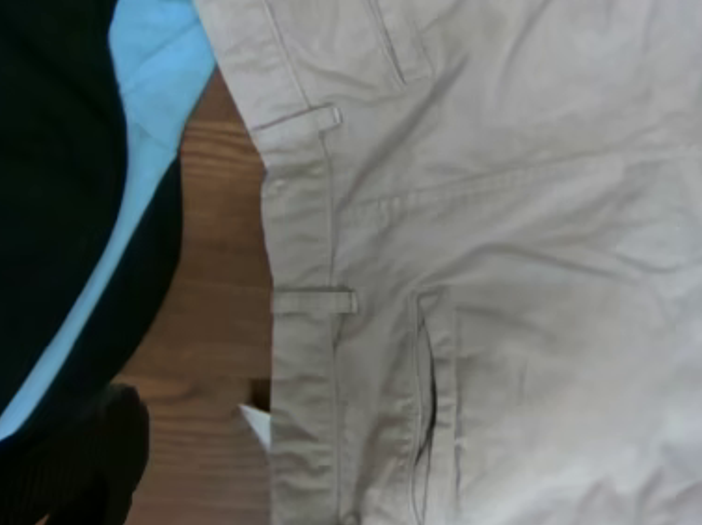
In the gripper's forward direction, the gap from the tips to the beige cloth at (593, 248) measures 250mm.
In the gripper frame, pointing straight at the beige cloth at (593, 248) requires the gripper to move down.
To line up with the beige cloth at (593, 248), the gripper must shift right.
